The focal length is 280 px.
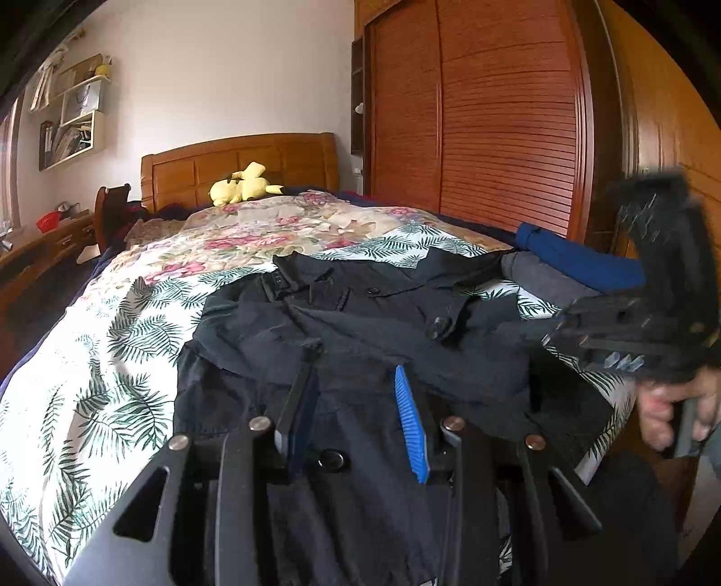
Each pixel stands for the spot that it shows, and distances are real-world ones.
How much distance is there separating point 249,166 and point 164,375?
5.383ft

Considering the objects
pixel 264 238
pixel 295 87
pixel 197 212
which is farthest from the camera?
pixel 295 87

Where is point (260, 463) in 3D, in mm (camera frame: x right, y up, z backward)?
(-26, -44, -62)

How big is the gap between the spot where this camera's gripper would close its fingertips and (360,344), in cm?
23.9

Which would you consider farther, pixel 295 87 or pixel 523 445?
pixel 295 87

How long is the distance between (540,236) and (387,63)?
60.08 inches

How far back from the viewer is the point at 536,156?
69.6 centimetres

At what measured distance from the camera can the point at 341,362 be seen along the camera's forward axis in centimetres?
33.8

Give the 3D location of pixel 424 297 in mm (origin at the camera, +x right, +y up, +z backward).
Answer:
(121, 5, -495)

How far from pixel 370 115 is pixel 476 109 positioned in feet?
2.964

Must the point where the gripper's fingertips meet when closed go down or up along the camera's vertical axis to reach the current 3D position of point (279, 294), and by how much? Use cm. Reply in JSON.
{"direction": "up", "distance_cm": 4.6}

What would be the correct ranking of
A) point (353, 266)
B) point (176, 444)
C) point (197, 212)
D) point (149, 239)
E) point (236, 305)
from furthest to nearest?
point (197, 212)
point (149, 239)
point (353, 266)
point (236, 305)
point (176, 444)

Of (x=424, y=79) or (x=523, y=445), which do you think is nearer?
(x=523, y=445)

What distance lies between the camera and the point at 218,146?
4.955 feet

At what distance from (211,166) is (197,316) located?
61.68 inches

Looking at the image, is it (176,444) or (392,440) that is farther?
(392,440)

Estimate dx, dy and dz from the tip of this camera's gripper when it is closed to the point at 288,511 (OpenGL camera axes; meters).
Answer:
(-0.052, -0.123, -0.027)

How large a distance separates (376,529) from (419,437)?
0.146 meters

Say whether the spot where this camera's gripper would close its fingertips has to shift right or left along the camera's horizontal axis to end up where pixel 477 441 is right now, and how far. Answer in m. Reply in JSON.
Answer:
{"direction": "right", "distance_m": 0.034}

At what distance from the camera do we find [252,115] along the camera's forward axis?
155.9cm

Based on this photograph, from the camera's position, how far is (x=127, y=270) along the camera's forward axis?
2.379 ft

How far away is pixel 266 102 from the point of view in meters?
1.559

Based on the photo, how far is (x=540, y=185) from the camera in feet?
2.365

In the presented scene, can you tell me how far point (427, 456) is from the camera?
2.67 inches

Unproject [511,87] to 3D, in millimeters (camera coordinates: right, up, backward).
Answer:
(550, 761, -654)

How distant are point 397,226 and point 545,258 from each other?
21.21 inches

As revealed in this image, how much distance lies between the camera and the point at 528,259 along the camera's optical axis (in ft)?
1.569
